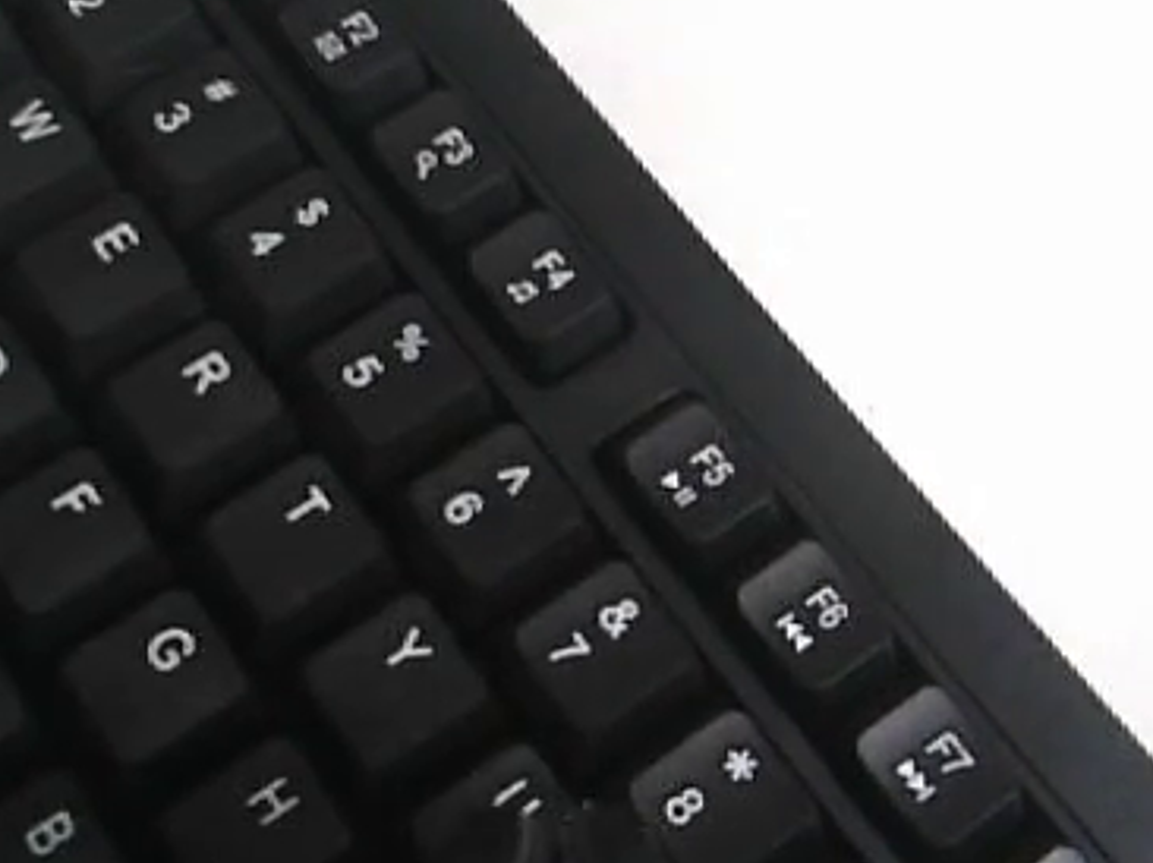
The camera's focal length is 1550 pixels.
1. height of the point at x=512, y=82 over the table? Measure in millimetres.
19 millimetres.
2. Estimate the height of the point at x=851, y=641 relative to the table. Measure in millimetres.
22 millimetres.
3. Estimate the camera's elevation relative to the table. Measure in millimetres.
168 millimetres.
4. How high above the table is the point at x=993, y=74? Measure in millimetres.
0 millimetres.
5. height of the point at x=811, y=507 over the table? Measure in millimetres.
19 millimetres.
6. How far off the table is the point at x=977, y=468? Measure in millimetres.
0 millimetres.
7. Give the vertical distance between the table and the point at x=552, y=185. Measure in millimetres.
19 millimetres.
